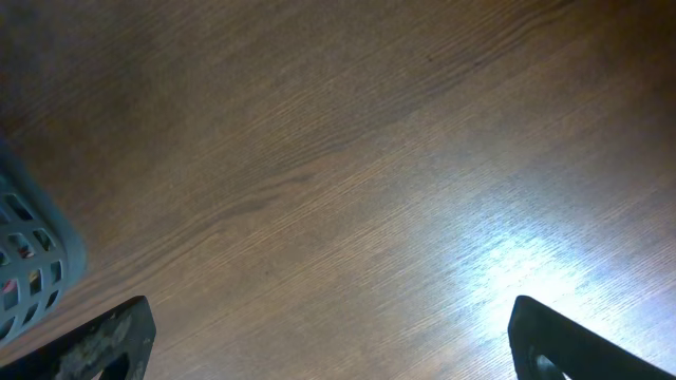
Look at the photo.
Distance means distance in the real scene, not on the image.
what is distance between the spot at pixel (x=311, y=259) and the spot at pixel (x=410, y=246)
9.8 cm
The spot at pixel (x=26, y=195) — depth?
29.9 cm
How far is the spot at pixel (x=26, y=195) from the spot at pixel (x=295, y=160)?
23.8 cm
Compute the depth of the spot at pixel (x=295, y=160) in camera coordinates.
32.5 cm
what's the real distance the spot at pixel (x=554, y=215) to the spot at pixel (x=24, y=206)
47.7 cm
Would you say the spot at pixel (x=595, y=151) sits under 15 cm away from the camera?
no
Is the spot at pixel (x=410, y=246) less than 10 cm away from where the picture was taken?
no
